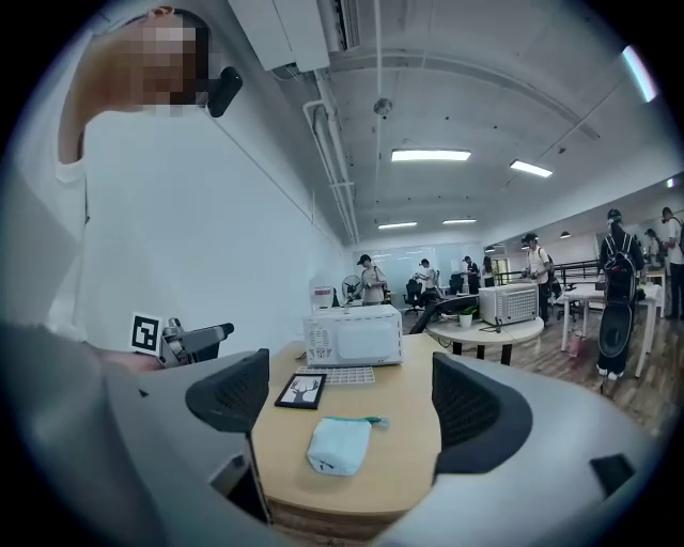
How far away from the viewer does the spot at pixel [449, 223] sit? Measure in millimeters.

Approx. 4859 millimeters

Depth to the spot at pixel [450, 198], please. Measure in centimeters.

Approx. 445.9 centimeters

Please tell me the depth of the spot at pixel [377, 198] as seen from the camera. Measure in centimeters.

Approx. 463.0 centimeters

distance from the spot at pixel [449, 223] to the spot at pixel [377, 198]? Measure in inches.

Approx. 104.8 inches

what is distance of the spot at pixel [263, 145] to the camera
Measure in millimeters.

Approx. 1109 millimeters

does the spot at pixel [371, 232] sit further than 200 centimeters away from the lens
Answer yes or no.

Yes

